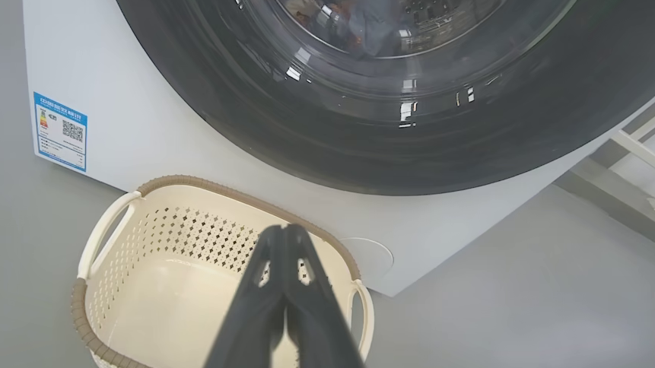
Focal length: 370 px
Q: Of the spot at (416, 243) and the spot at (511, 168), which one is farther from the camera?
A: The spot at (416, 243).
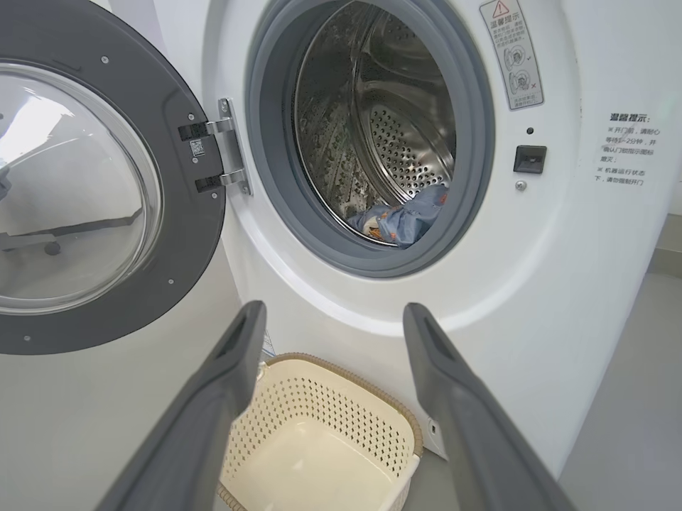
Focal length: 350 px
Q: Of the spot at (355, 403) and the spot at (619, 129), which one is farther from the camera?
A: The spot at (355, 403).
